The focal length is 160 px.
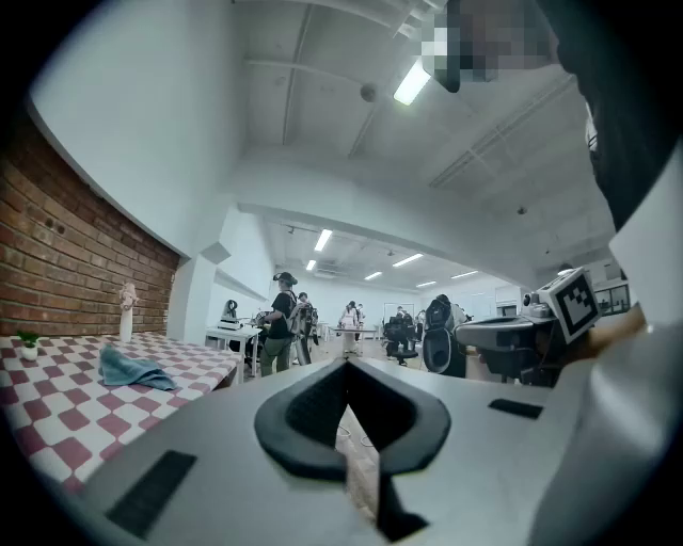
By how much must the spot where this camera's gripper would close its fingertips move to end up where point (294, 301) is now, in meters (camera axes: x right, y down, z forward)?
(-0.601, 0.239, 1.720)

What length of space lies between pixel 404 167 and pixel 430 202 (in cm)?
69.2

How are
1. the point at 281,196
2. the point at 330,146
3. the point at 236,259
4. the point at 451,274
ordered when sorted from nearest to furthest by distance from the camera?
the point at 281,196 → the point at 330,146 → the point at 236,259 → the point at 451,274

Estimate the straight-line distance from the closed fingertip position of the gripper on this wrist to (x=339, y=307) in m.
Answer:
4.724

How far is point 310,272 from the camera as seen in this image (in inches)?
185.68

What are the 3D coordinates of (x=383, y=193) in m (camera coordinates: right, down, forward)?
(0.543, -1.153, 2.049)

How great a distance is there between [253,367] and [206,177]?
99.11 inches

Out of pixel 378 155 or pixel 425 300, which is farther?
pixel 425 300

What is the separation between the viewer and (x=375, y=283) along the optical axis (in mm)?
4952

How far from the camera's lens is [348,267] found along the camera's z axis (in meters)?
4.920

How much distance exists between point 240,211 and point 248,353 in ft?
6.872

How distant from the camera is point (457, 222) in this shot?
2.456m

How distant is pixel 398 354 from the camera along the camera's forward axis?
270.3cm

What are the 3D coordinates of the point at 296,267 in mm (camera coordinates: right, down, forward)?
(-1440, -279, 4673)

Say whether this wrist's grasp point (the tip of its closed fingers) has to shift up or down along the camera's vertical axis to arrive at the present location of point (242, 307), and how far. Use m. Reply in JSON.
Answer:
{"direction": "down", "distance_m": 0.622}

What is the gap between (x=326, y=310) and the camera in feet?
15.345

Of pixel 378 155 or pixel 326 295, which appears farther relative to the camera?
pixel 326 295

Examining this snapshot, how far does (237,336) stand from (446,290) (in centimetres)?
518.2

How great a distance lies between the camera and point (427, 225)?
220.1cm

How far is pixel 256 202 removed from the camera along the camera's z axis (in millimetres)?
1513

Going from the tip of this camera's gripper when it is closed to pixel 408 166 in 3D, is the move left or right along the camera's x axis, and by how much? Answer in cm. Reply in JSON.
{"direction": "right", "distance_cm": 95.2}

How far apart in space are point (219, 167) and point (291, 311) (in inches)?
68.33

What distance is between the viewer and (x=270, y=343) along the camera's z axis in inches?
64.99

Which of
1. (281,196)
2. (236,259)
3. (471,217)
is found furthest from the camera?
(471,217)

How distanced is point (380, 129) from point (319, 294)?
13.494 feet

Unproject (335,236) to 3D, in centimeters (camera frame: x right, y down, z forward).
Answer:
(-21.6, -99.2, 387.3)

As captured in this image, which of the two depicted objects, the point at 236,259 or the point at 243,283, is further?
the point at 243,283
